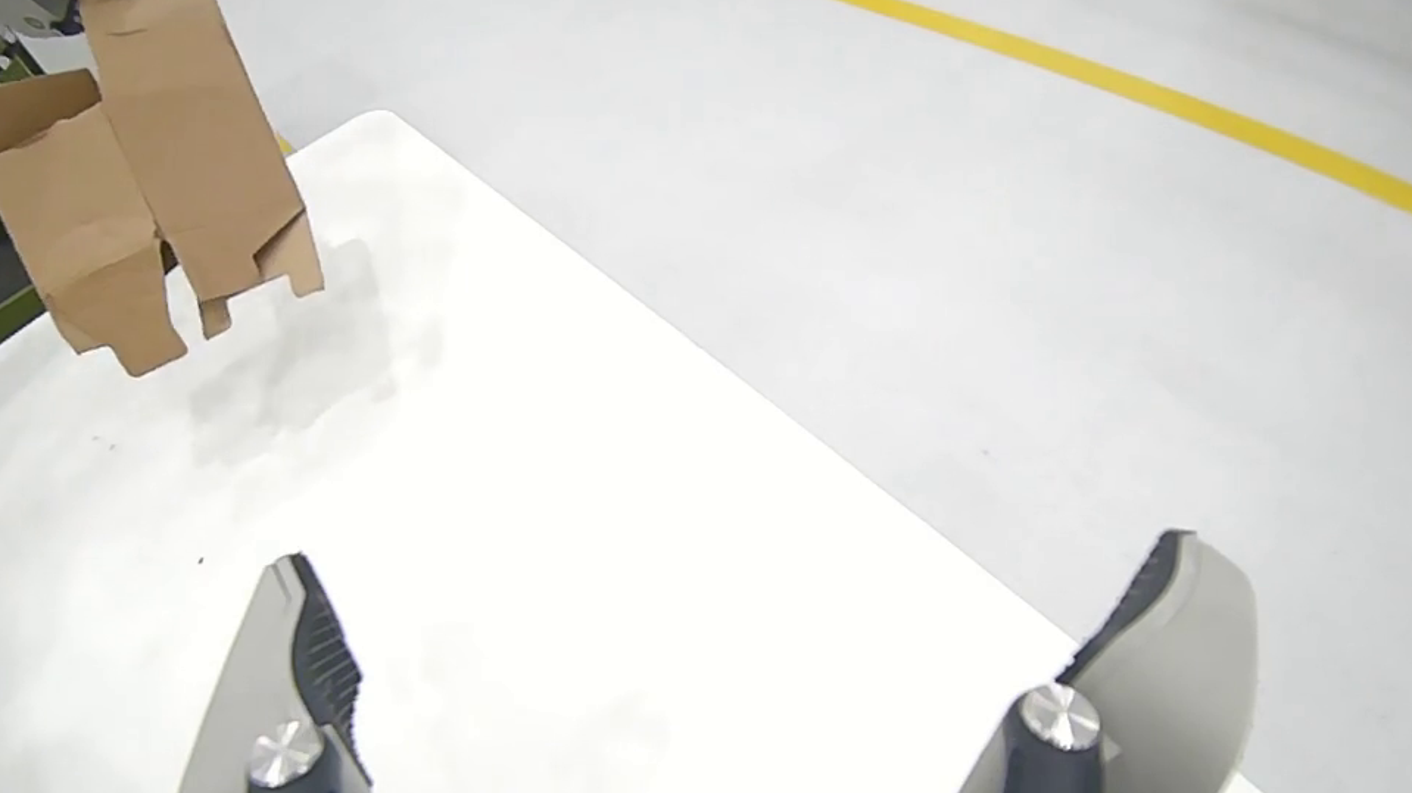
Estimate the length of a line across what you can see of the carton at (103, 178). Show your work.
True span ≈ 15.3 cm
Edge pixels: (3, 223), (261, 108)
Apparent span = sqrt((261 - 3)^2 + (223 - 108)^2) = 282 px
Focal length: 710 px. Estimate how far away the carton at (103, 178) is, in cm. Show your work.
Depth = focal length * true span / apparent span = 710 * 15.3 / 282 = 38.5 cm
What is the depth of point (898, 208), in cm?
141.0
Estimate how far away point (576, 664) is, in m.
0.35
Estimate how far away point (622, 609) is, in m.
0.37
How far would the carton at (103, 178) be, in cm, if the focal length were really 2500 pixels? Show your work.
Depth = focal length * true span / apparent span = 2500 * 15.3 / 282 = 135.6 cm
